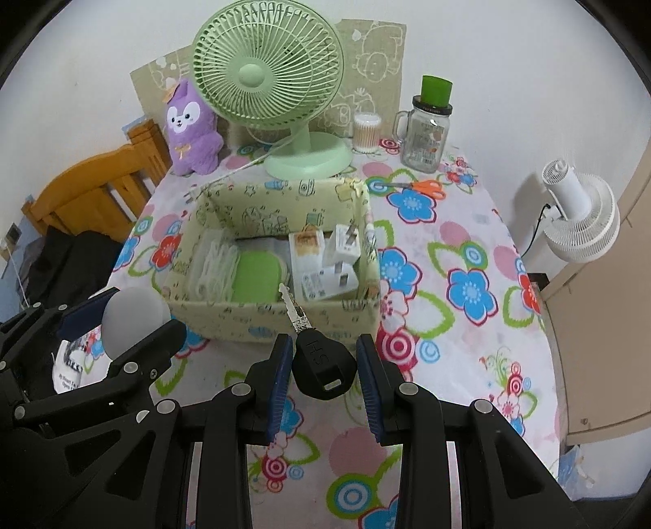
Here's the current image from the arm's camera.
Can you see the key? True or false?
True
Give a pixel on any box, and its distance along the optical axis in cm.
(277, 318), 19.3 cm
